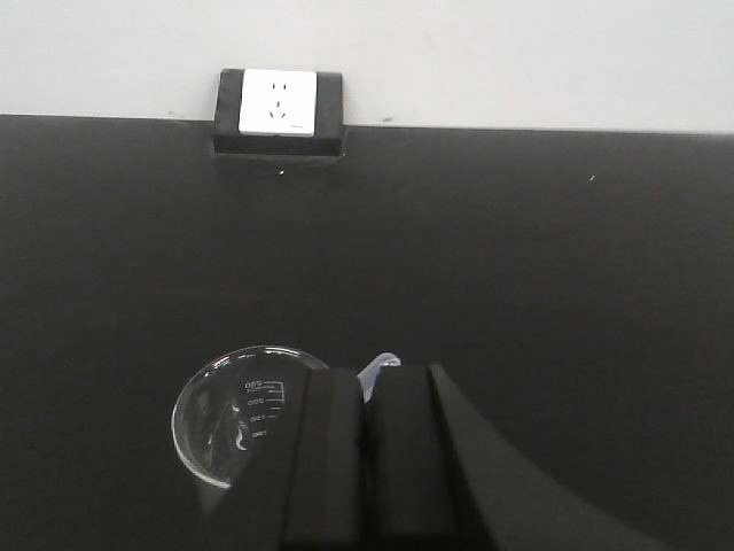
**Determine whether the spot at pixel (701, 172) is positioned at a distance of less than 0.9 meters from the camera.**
Yep

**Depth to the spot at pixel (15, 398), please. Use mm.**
371 millimeters, roughly.

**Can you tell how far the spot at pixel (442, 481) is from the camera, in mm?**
I'd say 85 millimeters.

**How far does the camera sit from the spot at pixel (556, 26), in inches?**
Looks like 25.7 inches.

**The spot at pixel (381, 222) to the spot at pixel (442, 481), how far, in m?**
Best guess: 0.472 meters.

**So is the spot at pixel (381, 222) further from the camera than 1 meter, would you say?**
Nope

